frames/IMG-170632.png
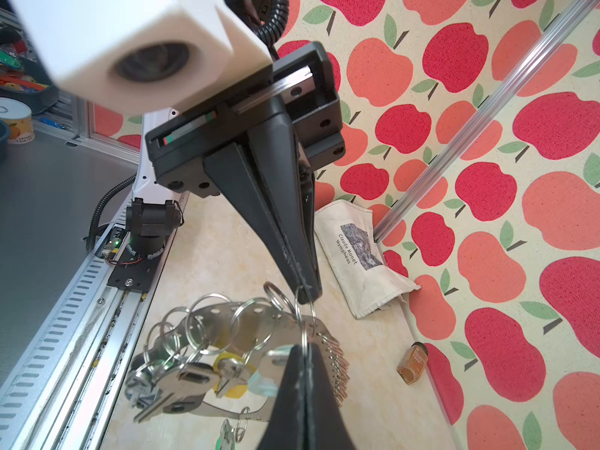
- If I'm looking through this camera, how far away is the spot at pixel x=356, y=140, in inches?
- 30.9 inches
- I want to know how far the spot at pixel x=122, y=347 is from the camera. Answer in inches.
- 17.2 inches
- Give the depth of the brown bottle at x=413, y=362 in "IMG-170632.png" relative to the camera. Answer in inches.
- 25.5 inches
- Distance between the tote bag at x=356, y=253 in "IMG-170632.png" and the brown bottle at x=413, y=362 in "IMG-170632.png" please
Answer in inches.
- 11.7 inches
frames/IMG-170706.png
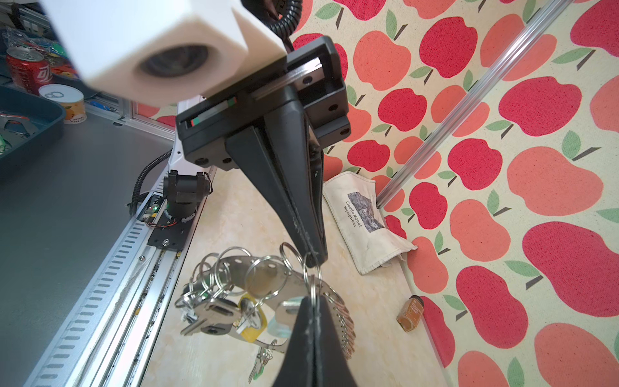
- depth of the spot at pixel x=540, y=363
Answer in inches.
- 18.7 inches
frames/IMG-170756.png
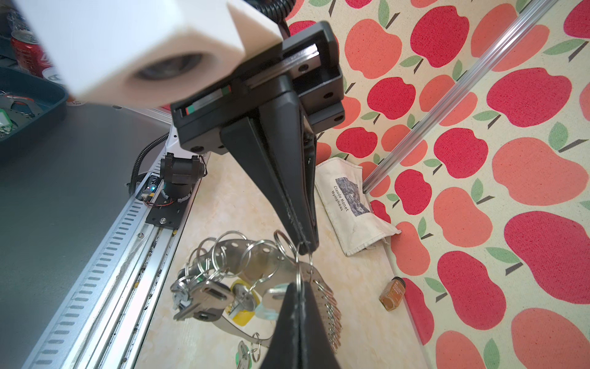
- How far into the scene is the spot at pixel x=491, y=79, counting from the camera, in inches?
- 26.5 inches
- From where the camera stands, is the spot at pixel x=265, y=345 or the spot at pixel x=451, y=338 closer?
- The spot at pixel x=265, y=345
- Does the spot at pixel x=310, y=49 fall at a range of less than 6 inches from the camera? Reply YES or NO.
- YES
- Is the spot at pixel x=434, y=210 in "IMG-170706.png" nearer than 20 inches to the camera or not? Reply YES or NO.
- NO
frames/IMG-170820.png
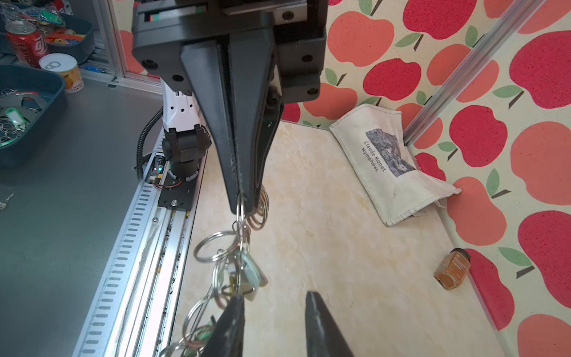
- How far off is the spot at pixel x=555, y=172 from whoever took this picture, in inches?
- 22.2 inches
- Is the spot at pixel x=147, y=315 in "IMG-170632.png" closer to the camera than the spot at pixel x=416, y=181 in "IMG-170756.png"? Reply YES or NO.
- YES
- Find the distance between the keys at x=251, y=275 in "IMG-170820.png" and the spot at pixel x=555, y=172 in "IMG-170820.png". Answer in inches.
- 29.5 inches
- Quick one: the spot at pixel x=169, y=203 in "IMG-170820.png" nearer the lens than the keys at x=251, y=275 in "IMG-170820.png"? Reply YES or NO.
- NO
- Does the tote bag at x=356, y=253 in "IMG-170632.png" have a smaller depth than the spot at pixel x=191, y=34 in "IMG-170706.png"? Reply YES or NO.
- NO
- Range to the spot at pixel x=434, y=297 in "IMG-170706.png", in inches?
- 28.1 inches
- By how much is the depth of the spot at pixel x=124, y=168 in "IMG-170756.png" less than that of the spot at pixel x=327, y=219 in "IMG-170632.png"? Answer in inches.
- 12.7 inches
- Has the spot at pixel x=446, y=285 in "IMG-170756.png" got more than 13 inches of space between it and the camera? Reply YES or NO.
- YES
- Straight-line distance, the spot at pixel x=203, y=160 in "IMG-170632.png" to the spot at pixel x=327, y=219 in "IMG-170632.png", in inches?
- 29.4 inches
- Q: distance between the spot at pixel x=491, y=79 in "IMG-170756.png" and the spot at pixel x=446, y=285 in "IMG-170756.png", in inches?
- 25.0 inches
